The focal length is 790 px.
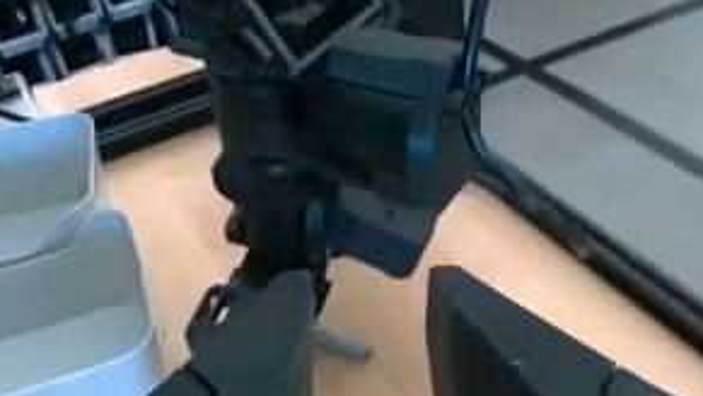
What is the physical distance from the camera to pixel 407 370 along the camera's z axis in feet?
1.56

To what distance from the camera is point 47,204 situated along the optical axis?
61.3cm

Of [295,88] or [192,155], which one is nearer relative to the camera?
[295,88]

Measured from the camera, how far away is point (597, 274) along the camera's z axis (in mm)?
525

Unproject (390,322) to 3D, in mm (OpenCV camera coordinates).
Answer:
(23, 79, 507)

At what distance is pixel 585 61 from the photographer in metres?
2.41

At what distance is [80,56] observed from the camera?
225.2cm

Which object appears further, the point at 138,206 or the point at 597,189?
the point at 597,189

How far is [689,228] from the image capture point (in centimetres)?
179.4

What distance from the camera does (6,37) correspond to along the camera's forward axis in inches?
84.16

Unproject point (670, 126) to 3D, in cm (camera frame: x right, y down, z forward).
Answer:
(83.0, -18.9, 211.3)

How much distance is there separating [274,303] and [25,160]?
1.842 feet

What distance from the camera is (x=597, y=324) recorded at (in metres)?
0.49

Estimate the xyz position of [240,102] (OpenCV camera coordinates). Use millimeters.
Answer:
(-52, -45, 361)

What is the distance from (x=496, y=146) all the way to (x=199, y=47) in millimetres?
1815

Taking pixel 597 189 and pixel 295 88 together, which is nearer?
pixel 295 88

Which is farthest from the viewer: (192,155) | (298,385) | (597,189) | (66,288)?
(597,189)

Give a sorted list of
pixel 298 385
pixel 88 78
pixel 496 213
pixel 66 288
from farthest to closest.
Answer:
1. pixel 88 78
2. pixel 496 213
3. pixel 66 288
4. pixel 298 385

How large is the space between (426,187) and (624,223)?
1596mm

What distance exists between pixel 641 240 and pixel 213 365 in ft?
5.97

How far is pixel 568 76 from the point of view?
2.36 meters

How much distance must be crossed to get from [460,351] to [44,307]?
0.47 m

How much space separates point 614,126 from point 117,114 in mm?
1695
